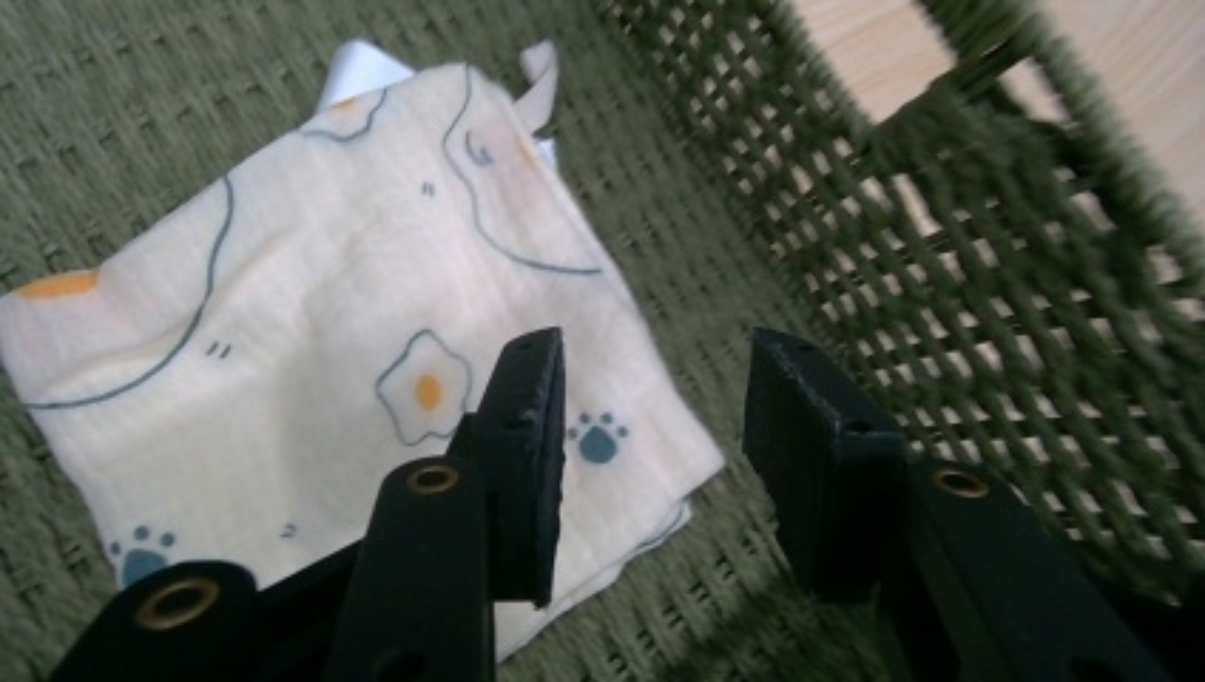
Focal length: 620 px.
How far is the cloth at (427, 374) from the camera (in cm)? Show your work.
True span: about 14.6 cm
Edges: (111, 559), (612, 267)
Apparent span = sqrt((612 - 111)^2 + (559 - 267)^2) = 580 px
Depth = focal length * true span / apparent span = 620 * 14.6 / 580 = 15.6 cm
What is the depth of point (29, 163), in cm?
16.8
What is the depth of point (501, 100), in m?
0.186
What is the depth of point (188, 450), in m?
0.152
